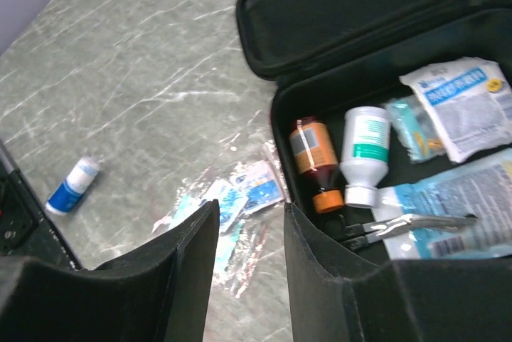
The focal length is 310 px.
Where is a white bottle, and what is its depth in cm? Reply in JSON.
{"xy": [363, 165], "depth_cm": 30.2}
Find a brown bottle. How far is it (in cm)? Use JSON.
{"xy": [309, 137], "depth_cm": 32.2}
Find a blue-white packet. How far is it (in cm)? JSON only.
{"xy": [500, 188], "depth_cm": 28.6}
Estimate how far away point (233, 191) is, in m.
0.370
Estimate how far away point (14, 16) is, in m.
0.592
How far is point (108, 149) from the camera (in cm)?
45.7
